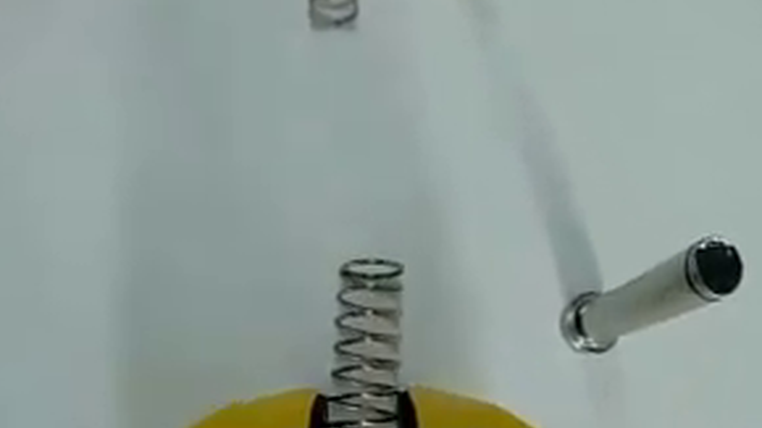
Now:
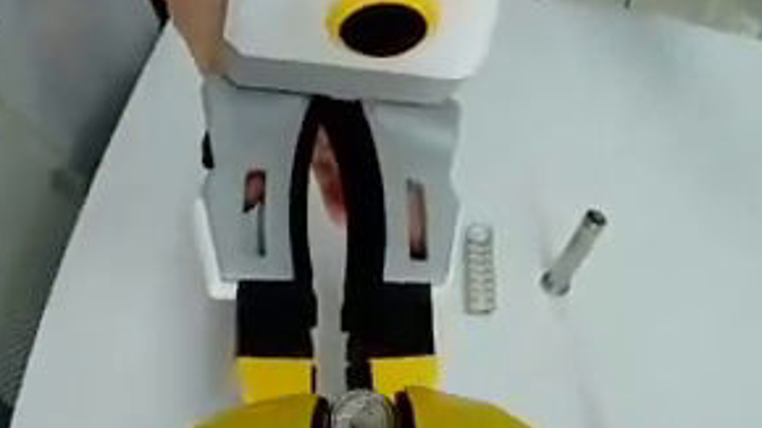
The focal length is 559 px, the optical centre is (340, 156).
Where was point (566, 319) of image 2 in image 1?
[488, 21]
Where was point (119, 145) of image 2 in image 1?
out of view
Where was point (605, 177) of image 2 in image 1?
out of view
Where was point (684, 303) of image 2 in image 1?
[675, 0]
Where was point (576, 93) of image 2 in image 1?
out of view
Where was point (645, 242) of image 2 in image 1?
out of view
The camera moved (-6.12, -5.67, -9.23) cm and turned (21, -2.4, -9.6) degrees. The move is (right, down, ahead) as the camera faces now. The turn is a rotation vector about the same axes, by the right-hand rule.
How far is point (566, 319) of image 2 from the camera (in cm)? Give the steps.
Same point in image 1: (488, 21)
Lens distortion: too large to triangulate
Depth by eye ≈ 27.0 cm
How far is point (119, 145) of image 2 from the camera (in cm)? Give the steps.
Same point in image 1: out of view, so can't triangulate
Depth by eye ≈ 33.7 cm
